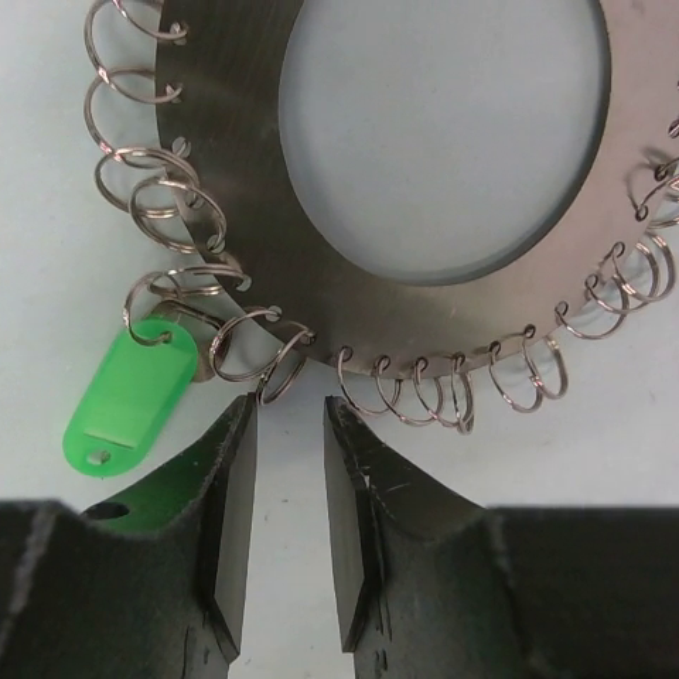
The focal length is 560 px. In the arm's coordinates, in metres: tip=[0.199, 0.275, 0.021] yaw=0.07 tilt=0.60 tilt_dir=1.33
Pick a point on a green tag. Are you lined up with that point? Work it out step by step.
Green tag: at (132, 396)
Spot straight below the gripper: (282, 391)
Error right in the picture ≈ -0.041 m
Error up in the picture ≈ 0.006 m
Picture right, in the arm's axes = (cos(yaw), sin(yaw)) = (cos(0.07), sin(0.07)) = (0.998, 0.070)
Picture up, in the arm's axes = (-sin(yaw), cos(yaw)) = (-0.070, 0.998)
Move = error right × picture right + error up × picture up = -0.041 × (0.998, 0.070) + 0.006 × (-0.070, 0.998) = (-0.041, 0.003) m
New position = tip + move = (0.199, 0.275) + (-0.041, 0.003) = (0.158, 0.278) m
Distance to move = √((-0.041)² + 0.003²) = 0.041 m
Lined up (within 0.02 m)? 0.041 ≥ 0.02, so no
